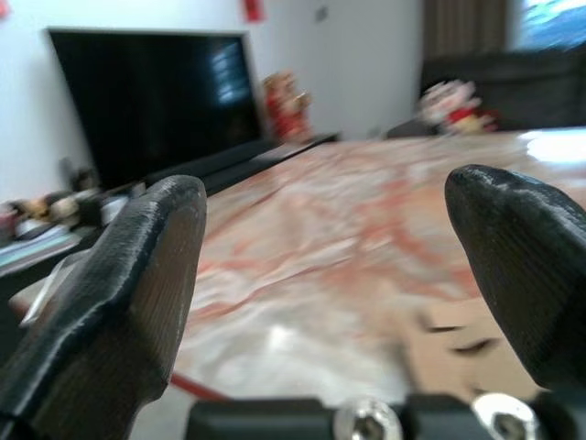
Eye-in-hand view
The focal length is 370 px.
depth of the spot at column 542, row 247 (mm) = 64
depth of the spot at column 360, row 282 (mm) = 347
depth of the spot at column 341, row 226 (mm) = 479
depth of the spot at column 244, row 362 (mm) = 270
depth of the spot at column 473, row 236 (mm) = 87
